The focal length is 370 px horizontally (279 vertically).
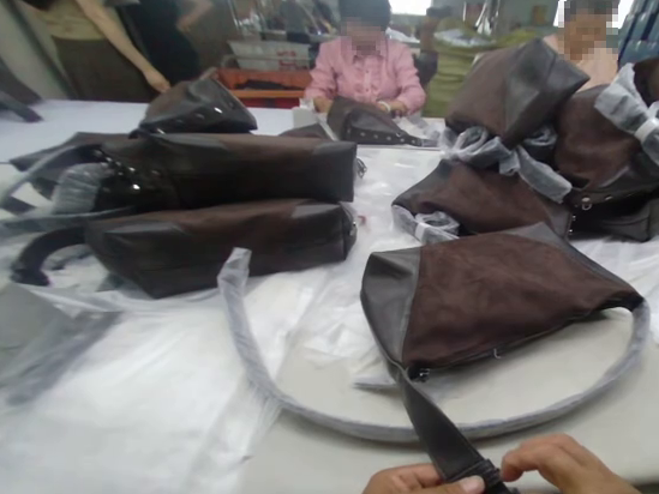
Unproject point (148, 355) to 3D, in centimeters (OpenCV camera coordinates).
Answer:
(-18.8, 16.1, 47.1)

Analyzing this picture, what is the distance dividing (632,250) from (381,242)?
44.9 cm

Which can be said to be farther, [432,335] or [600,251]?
[600,251]

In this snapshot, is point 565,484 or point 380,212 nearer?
point 565,484

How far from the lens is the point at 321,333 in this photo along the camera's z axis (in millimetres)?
483

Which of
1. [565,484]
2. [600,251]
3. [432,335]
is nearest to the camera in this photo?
[565,484]

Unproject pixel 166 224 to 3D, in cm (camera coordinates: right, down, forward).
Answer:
(-17.7, -3.0, 52.7)

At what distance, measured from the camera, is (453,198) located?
65.0 cm

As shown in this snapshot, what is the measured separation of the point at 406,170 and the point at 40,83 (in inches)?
79.26

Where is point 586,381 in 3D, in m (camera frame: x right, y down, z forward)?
(0.284, 0.200, 0.341)

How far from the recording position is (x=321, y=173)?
0.64 m

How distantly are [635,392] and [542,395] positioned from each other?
0.12 m

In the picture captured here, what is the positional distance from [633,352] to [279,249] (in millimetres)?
489

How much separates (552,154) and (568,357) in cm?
48.4

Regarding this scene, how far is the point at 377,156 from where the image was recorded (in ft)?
3.64

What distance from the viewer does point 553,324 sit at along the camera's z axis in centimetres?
37.4

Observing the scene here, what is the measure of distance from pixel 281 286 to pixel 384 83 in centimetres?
142.2

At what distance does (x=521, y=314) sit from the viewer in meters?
0.36

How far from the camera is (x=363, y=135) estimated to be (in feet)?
3.88

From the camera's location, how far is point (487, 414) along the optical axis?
12.88 inches

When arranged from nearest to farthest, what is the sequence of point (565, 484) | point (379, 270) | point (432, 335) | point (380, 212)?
point (565, 484) < point (432, 335) < point (379, 270) < point (380, 212)

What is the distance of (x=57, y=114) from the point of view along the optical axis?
60.86 inches
